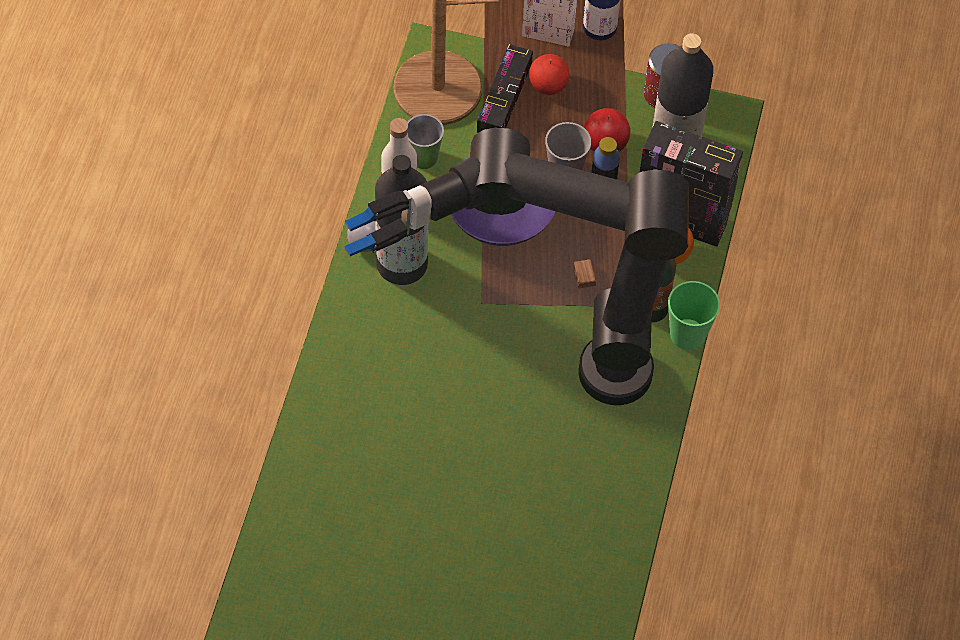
What's the distance between the point at (913, 150) and the box at (701, 172)? Answer: 1.4 m.
How far from the camera would you say the bottle at (606, 158) is? Answer: 4.3 m.
Please report the distance between the lens and the box at (701, 172). Answer: 4.1 m.
I need to know which is nearer the camera, the point at (913, 150) or the point at (519, 145). Answer: The point at (519, 145).
What's nearer the camera in this picture, the point at (950, 559) or the point at (349, 315)? Answer: The point at (349, 315).
Camera-to-cup at (425, 139) range? Answer: 4.3 m.
Depth of the point at (571, 1) from the viewer? Answer: 4.4 m.
Depth reading at the point at (417, 70)? Answer: 4.4 m.
